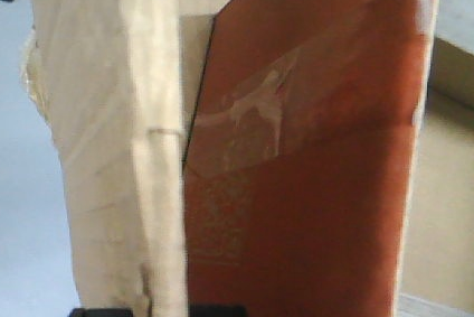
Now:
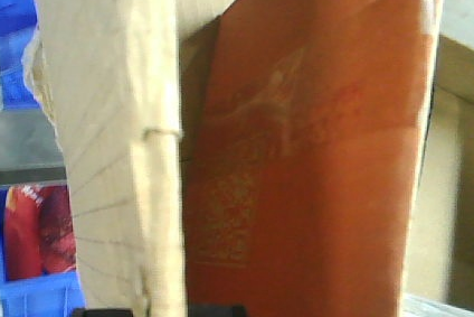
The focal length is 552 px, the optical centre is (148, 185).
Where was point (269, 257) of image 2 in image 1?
[266, 255]
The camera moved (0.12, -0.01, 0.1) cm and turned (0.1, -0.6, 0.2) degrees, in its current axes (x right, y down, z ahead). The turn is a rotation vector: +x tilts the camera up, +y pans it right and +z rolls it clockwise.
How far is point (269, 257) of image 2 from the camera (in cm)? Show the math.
Same point in image 1: (266, 255)
Lens distortion: small
With the camera's turn undone = (266, 255) rotated by (-0.1, 0.6, -0.2) degrees = (272, 256)
Parallax in x = 272 - 269 = 3 px, too small to triangulate
Depth ≈ 18.8 cm
